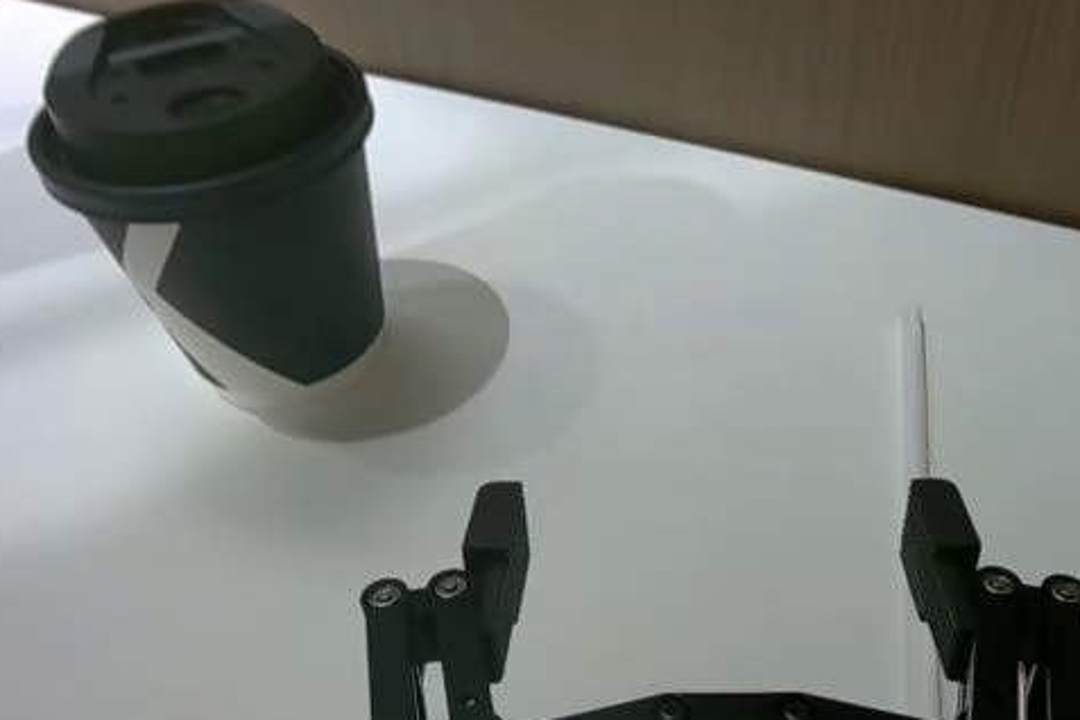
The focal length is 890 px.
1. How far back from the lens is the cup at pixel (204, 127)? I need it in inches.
About 8.8 in.
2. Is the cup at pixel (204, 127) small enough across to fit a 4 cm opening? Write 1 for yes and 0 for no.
0
